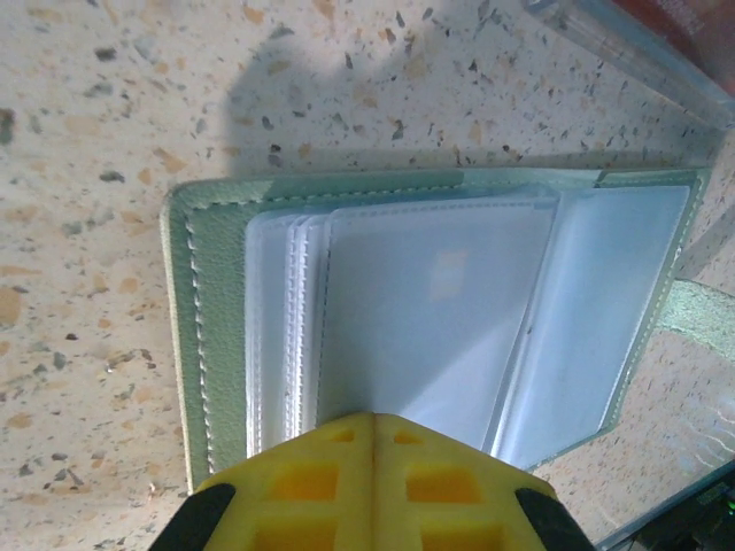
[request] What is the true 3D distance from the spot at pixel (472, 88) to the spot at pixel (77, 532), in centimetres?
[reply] 11.2
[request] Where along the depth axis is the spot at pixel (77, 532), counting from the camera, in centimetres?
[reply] 8.1
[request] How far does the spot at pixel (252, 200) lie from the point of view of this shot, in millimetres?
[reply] 70
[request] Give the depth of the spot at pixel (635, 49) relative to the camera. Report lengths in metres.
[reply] 0.103
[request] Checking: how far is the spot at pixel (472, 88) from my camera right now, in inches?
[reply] 3.5
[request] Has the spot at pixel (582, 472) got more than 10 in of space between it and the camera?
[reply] nope
